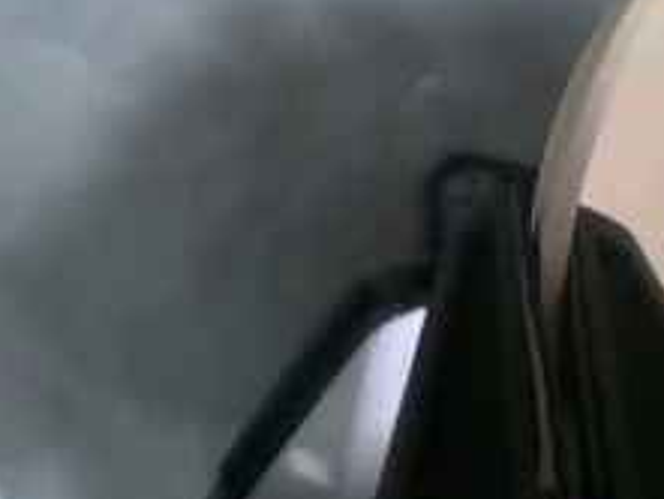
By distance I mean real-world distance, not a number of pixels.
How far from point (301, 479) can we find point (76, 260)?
0.920ft

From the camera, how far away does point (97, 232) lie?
0.665 m

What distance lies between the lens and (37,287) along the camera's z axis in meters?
0.675

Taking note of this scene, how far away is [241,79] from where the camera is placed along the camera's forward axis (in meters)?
0.640

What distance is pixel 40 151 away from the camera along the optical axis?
64.7cm

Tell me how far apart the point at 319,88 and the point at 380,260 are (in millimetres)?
126

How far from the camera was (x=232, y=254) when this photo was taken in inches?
26.74

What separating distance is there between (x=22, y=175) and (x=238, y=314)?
0.539 ft

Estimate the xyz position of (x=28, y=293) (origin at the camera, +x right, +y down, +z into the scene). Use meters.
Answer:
(-0.195, 0.029, 0.676)

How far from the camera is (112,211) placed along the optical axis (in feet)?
2.173

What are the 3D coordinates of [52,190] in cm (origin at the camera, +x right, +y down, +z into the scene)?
(-17.4, -3.7, 65.5)

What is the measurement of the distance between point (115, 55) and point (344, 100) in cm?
14.3

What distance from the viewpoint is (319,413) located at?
0.444 meters

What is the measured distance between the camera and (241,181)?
662mm

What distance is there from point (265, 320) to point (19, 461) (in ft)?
0.658

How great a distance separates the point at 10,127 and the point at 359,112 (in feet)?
0.708

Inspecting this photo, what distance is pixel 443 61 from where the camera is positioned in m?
0.644

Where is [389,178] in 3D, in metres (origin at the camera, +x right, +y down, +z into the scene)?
(0.041, -0.047, 0.667)
